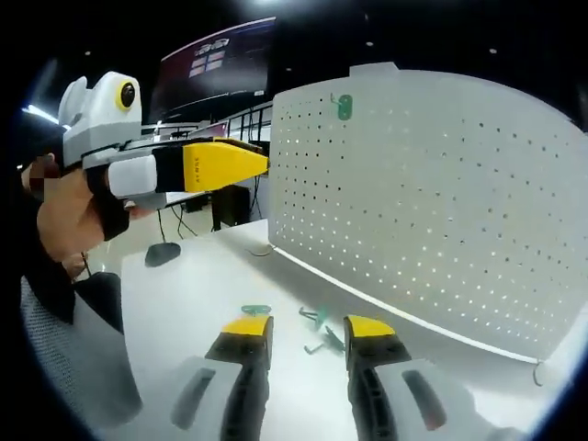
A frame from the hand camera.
How much distance separates the camera from the pegboard located at (433, 203)?
Roughly 21.3 centimetres.
Estimate how far the pegboard located at (433, 203) lies from the bench located at (193, 293) in the physical scene.
Roughly 40.4 centimetres.
Work out how far the spot at (312, 333) is from the camera's viewpoint.
Roughly 24.5 centimetres.
How far is the bench located at (193, 293) from where the picture was taken?
Roughly 29.1 centimetres.
From where the camera stands, is the spot at (149, 135) or the spot at (320, 100) closer?
The spot at (320, 100).
Is the spot at (315, 115) farther from the camera than the spot at (410, 271), or is it the other way around?
The spot at (315, 115).
What is the distance between the camera and the spot at (378, 289)?
Roughly 29.7 centimetres.
So how far is the spot at (320, 100) from the spot at (410, 271)?
Roughly 31.8 centimetres.
